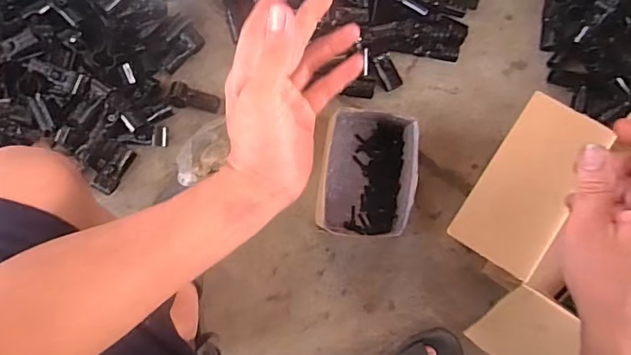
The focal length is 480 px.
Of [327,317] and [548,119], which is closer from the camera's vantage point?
[548,119]

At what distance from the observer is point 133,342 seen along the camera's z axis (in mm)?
446

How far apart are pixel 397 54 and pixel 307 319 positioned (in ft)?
1.60

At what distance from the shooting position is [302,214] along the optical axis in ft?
2.67

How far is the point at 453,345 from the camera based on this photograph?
32.43 inches

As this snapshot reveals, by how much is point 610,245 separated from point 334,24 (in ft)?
1.81

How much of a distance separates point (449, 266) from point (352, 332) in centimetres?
20.3

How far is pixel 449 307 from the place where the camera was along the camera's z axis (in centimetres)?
83.5

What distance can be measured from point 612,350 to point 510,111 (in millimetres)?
581

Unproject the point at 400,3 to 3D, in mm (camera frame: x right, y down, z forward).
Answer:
(140, -288, 803)

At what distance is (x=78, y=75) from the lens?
0.74m

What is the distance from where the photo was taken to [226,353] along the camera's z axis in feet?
2.62

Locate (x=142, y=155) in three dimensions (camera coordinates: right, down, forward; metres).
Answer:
(-0.289, -0.036, 0.795)

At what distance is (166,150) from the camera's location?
79.9cm

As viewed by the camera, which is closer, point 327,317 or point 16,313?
point 16,313

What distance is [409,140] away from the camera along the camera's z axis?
2.629 feet

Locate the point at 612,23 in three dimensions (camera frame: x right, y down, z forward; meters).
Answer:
(0.496, -0.258, 0.820)

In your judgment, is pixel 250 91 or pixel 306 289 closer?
pixel 250 91

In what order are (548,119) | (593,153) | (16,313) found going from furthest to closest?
(548,119) → (593,153) → (16,313)

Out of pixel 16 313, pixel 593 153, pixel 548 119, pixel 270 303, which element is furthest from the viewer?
pixel 270 303

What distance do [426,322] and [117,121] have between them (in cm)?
61.5

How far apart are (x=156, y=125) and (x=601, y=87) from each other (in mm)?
759

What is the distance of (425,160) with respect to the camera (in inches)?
33.20
